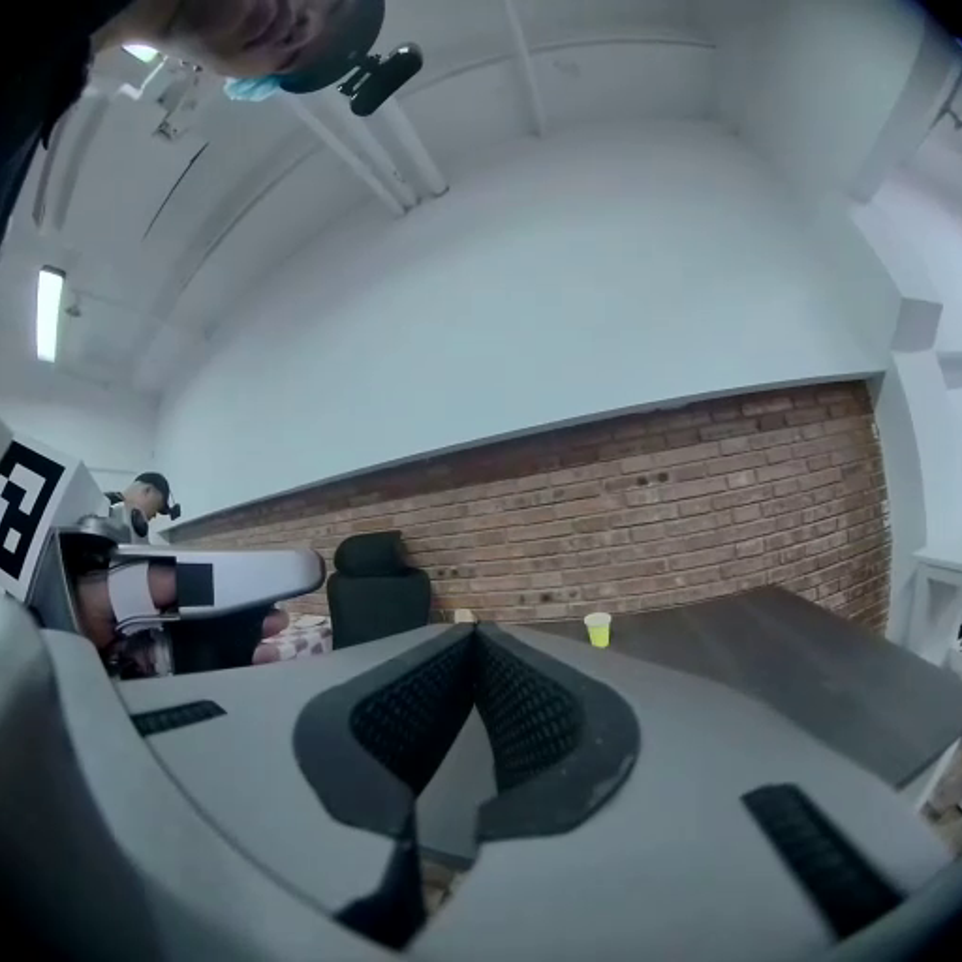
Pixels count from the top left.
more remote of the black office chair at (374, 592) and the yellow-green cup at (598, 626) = black office chair
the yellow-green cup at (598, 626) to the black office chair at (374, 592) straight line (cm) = 77.0
